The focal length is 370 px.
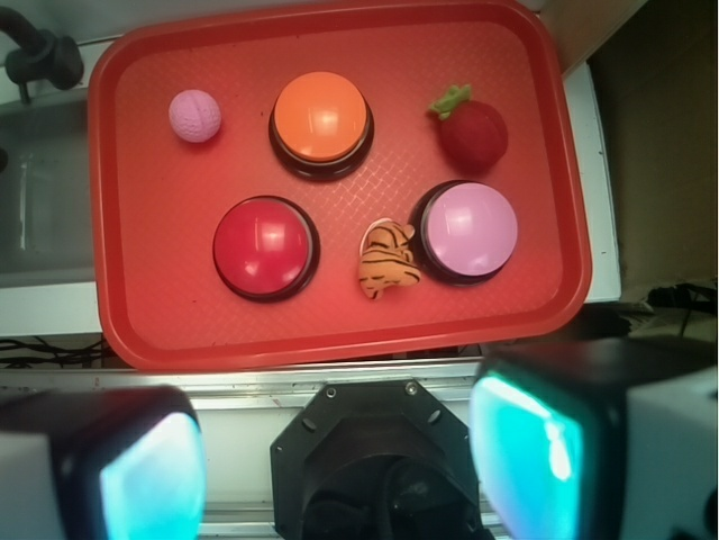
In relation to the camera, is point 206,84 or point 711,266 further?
point 206,84

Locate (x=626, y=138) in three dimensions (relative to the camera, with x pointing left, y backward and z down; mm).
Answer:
(-258, -314, -123)

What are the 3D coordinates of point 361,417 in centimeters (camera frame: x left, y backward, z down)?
(-1.4, -27.1, 10.5)

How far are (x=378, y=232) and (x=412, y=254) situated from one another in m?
0.040

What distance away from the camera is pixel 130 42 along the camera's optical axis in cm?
31.7

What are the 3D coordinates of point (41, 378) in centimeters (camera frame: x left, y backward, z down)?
(26.8, -30.9, 9.2)

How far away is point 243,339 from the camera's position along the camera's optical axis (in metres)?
0.310

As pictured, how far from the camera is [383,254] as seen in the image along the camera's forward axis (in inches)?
10.96

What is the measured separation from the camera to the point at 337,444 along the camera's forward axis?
0.800ft

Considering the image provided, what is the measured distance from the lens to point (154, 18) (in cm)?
31.8

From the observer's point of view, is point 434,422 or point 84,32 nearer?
point 434,422

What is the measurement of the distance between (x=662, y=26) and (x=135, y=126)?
45.4 centimetres

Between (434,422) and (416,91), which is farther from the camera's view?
(416,91)

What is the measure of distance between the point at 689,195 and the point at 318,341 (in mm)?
309

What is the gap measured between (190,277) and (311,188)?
0.421ft

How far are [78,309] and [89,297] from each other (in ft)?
0.050

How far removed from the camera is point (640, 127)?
0.297 m

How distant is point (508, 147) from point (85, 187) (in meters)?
0.380

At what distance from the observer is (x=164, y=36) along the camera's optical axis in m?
0.318

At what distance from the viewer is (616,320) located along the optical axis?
12.82 inches

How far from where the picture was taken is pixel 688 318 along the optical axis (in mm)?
298
